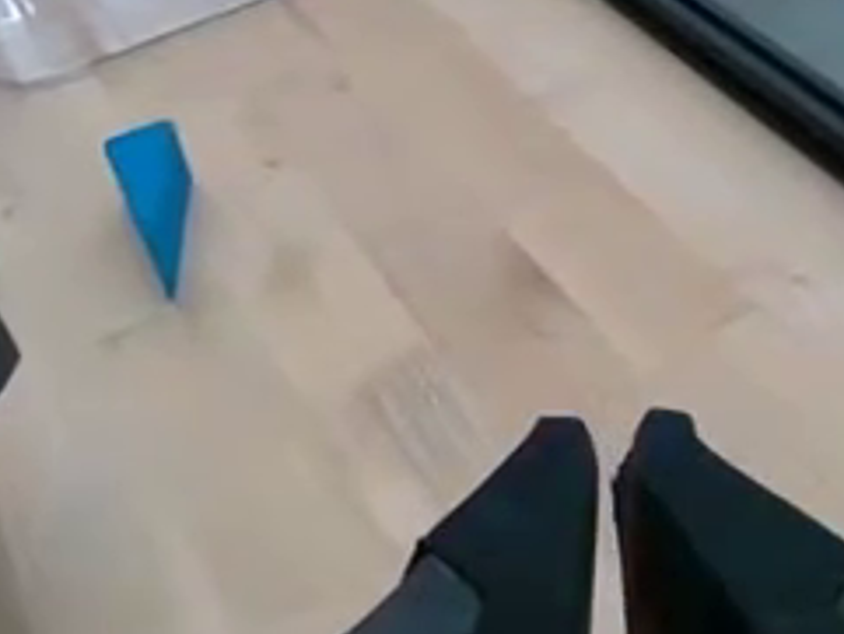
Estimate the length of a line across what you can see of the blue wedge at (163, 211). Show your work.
Physical span ≈ 5.2 cm
Edges: (136, 127), (181, 263)
Apparent span = √((181 - 136)² + (263 - 127)²) = 143 px
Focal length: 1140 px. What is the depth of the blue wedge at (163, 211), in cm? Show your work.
Distance = focal length · physical span / apparent span = 1140 · 5.2 / 143 = 41.5 cm
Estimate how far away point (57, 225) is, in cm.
42.1
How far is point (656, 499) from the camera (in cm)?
8.8
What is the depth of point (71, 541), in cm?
32.6
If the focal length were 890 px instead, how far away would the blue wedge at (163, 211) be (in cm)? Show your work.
Distance = focal length · physical span / apparent span = 890 · 5.2 / 143 = 32.4 cm
